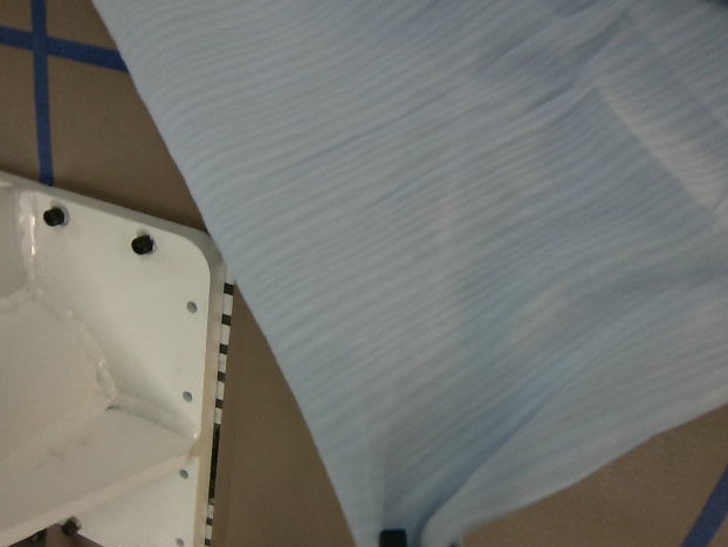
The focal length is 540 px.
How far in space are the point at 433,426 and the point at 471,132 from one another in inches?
4.85

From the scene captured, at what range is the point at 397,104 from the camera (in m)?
0.237

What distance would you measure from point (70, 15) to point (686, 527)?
1.295 feet

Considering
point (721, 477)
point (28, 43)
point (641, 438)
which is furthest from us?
point (28, 43)

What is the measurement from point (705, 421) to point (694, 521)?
5.4cm

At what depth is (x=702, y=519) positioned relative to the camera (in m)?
0.250

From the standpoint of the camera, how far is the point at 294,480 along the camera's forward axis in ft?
1.066

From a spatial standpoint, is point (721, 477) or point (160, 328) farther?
point (160, 328)

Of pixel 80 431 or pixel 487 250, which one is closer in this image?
pixel 487 250

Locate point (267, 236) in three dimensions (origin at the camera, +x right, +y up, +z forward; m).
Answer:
(-0.044, 0.017, 0.245)

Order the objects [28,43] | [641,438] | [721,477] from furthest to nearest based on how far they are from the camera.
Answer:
1. [28,43]
2. [721,477]
3. [641,438]

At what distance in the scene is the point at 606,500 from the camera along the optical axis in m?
0.263

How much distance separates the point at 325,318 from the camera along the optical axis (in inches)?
9.36

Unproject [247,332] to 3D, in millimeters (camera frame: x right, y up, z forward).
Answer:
(-65, -33, 302)

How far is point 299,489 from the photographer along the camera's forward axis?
326 millimetres

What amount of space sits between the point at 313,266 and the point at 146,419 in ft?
0.563

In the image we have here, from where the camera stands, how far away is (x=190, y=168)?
0.834 ft

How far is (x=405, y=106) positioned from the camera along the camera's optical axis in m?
0.236

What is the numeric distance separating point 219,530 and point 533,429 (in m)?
0.248

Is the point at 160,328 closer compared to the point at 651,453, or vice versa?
the point at 651,453

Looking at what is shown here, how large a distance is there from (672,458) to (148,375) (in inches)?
11.18

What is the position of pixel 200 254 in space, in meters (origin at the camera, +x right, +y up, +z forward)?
(-0.086, 0.010, 0.286)

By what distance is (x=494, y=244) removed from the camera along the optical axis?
23.1cm
